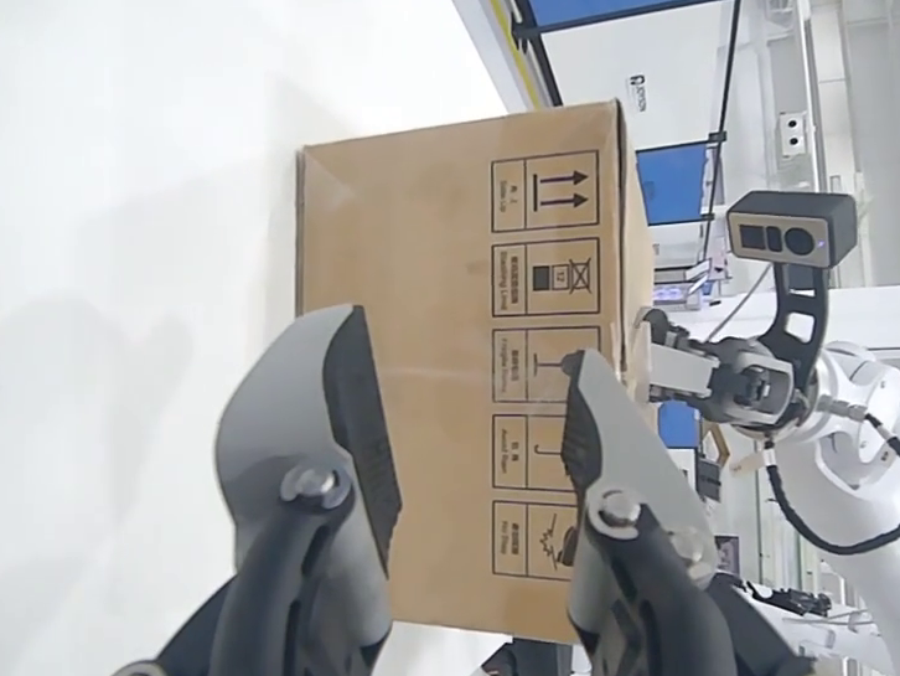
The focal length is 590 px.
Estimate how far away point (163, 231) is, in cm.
22.3
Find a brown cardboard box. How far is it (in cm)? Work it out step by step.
Position in the image: (491, 248)
Endpoints: (451, 126), (529, 635)
Apparent span = √((529 − 451)² + (635 − 126)²) = 515 px
Real span ≈ 23.2 cm
Depth = focal length × real span / apparent span = 590 × 23.2 / 515 = 26.6 cm
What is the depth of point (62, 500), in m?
0.184
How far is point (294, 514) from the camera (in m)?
0.080
